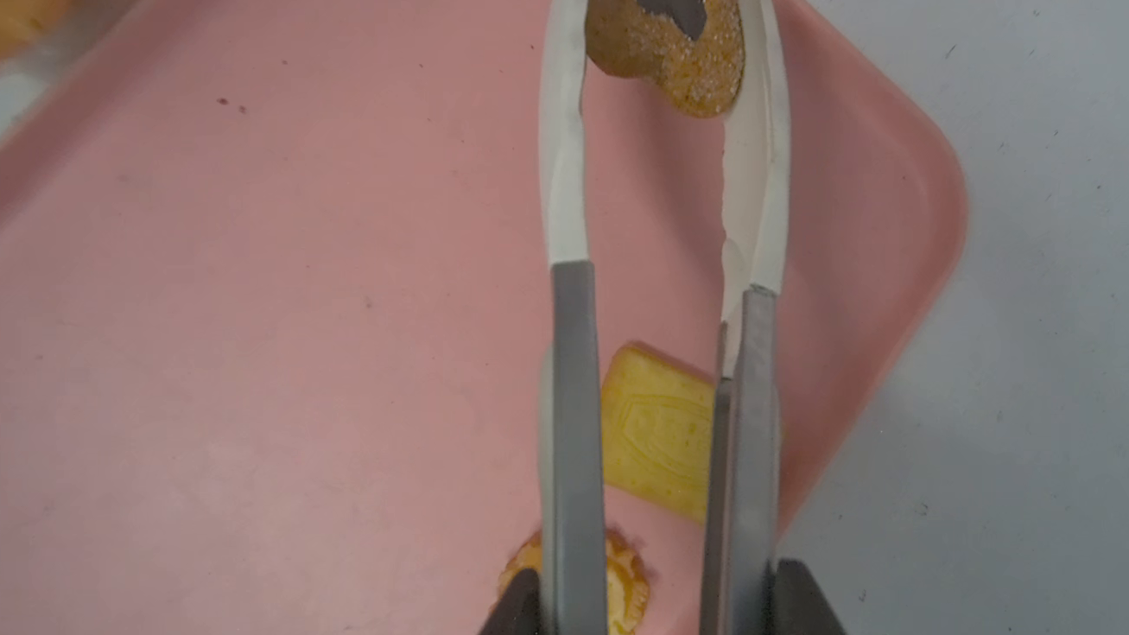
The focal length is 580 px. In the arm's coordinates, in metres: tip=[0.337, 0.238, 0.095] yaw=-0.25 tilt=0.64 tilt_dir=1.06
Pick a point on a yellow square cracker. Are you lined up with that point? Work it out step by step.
Yellow square cracker: at (657, 433)
Spot straight below the gripper: (644, 606)
Error right in the image ≈ 0.019 m
Error up in the image ≈ 0.019 m
Image right, in the arm's axes = (cos(yaw), sin(yaw)) = (cos(-0.25), sin(-0.25)) = (0.969, -0.247)
Image up, in the arm's axes = (-sin(yaw), cos(yaw)) = (0.247, 0.969)
Move = error right * image right + error up * image up = 0.019 * (0.969, -0.247) + 0.019 * (0.247, 0.969) = (0.023, 0.014) m
Goal = tip + move = (0.337, 0.238) + (0.023, 0.014) = (0.360, 0.252) m
Length of the move = sqrt(0.023^2 + 0.014^2) = 0.027 m
Lined up (within 0.02 m)? 0.027 >= 0.02, so no
